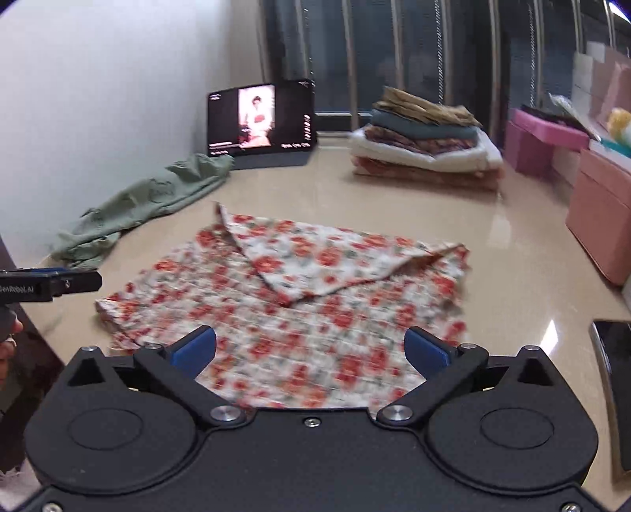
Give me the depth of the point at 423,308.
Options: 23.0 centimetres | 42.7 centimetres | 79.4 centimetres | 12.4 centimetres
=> 23.0 centimetres
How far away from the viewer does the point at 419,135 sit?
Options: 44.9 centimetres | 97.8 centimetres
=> 44.9 centimetres
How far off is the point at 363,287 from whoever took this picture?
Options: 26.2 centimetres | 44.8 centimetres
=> 26.2 centimetres
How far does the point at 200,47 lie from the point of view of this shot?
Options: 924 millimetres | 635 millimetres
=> 635 millimetres
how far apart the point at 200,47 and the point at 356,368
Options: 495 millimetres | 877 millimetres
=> 877 millimetres
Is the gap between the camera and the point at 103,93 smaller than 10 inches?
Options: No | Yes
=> No
